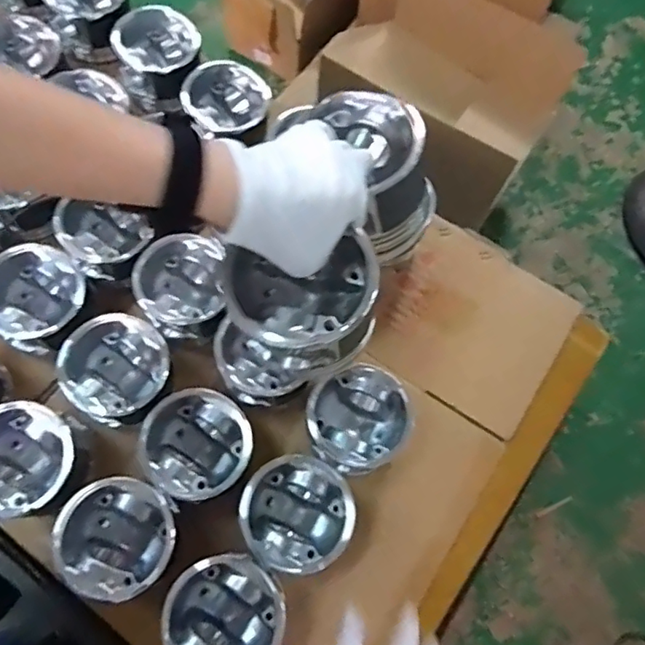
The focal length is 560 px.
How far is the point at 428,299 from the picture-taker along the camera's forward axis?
0.762 meters

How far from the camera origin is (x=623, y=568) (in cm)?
137.8

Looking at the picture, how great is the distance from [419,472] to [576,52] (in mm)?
1319

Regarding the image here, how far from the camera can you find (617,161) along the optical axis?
182.6 centimetres

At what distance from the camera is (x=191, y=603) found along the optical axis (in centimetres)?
57.8

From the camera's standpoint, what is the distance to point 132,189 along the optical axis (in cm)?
32.8

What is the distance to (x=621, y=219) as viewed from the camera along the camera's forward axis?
1736 millimetres

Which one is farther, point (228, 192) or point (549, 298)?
point (549, 298)

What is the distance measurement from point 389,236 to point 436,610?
440 millimetres

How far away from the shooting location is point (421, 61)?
1545mm

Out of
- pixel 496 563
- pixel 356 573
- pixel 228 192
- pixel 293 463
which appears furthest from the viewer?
pixel 496 563

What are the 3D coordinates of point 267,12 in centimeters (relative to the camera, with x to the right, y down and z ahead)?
(-15.8, -89.0, 160.8)

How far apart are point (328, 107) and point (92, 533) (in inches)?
19.13

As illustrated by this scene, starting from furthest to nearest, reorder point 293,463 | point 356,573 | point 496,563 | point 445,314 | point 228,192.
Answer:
point 496,563 > point 445,314 > point 356,573 > point 293,463 > point 228,192

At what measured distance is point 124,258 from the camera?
660 mm

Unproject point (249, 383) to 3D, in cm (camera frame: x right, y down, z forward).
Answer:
(-7.9, 6.6, 60.5)

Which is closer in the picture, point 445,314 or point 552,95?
point 445,314

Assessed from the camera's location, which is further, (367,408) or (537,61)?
(537,61)

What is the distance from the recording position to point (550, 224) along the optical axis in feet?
5.590

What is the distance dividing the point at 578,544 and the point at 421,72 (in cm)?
131.9

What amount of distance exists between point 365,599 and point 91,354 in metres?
0.413

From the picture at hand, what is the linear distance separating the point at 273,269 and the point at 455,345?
35.7 cm

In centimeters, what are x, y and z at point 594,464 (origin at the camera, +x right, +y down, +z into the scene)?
(70.9, 36.9, 146.0)
